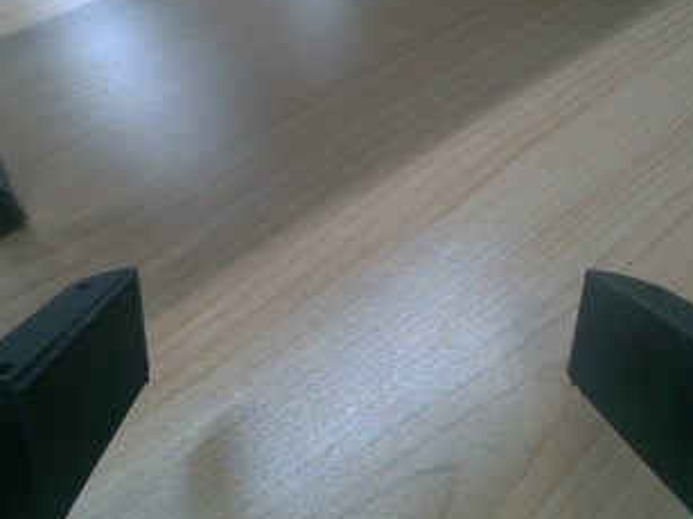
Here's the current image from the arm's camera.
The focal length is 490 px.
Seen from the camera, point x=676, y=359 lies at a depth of 7.3 cm.
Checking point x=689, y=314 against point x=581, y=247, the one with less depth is point x=689, y=314.
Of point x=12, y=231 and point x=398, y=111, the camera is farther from point x=398, y=111.
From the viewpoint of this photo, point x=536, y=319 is 12.9 cm away.
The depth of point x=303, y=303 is 13.5 cm.
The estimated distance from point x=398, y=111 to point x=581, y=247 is 8.3 cm.
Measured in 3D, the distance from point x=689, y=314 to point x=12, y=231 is 18.4 cm.
